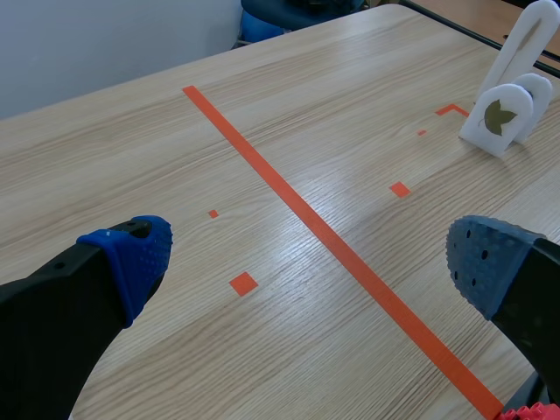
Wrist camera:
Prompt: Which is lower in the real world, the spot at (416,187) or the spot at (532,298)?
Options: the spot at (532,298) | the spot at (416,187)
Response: the spot at (416,187)

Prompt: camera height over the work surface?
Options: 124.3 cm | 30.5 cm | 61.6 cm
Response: 30.5 cm

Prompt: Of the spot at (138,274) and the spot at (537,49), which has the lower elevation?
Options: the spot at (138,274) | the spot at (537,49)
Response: the spot at (537,49)

